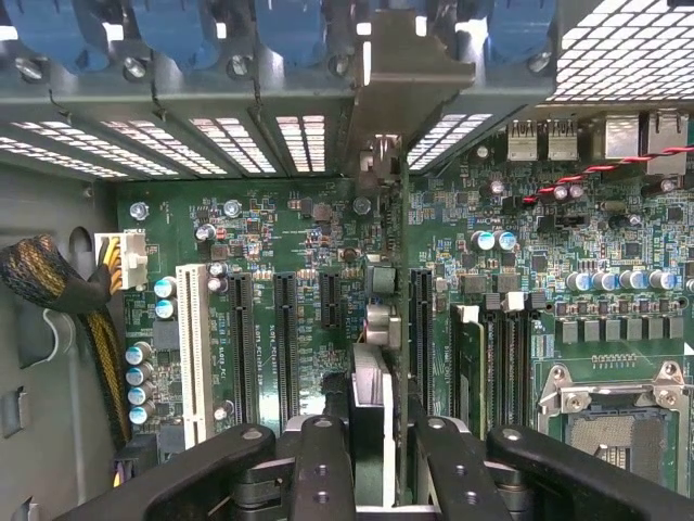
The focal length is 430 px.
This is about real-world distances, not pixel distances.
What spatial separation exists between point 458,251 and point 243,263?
0.327 feet

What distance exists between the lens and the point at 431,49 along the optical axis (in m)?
0.08

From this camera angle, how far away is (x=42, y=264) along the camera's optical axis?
0.13 metres

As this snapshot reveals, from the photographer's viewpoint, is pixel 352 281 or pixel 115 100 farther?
pixel 352 281

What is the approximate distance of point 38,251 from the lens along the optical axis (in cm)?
12.7

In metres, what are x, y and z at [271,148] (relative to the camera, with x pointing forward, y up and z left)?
(0.134, 0.037, 0.023)

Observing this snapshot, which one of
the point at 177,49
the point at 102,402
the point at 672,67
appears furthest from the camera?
the point at 102,402

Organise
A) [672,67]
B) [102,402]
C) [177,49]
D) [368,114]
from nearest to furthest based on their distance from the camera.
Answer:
[177,49] < [368,114] < [672,67] < [102,402]

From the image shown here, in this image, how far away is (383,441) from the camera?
114 millimetres

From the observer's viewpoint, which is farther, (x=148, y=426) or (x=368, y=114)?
(x=148, y=426)

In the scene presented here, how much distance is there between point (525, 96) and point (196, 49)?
2.61 inches

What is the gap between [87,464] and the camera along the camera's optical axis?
0.17 meters

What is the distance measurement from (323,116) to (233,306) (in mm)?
115

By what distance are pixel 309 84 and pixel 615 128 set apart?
14.6cm

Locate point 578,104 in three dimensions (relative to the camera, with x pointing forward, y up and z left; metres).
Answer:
(0.163, 0.062, -0.090)

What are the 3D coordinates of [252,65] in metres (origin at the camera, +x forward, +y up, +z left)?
(0.085, 0.040, 0.019)

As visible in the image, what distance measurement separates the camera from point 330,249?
197mm

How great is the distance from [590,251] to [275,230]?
149 mm

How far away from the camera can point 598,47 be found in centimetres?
11.5

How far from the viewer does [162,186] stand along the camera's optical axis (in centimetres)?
19.3

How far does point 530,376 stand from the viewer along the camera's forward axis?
0.20 m

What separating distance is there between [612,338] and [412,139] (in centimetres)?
14.8

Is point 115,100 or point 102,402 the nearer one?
point 115,100
